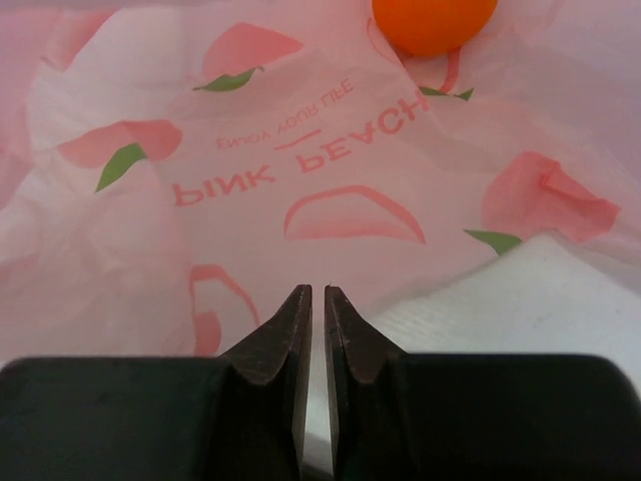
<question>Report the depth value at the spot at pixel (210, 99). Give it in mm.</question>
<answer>273 mm</answer>
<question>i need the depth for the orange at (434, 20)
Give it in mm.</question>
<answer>222 mm</answer>
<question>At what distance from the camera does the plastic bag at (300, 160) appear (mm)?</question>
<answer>249 mm</answer>
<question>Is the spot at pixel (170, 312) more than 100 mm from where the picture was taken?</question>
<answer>Yes</answer>
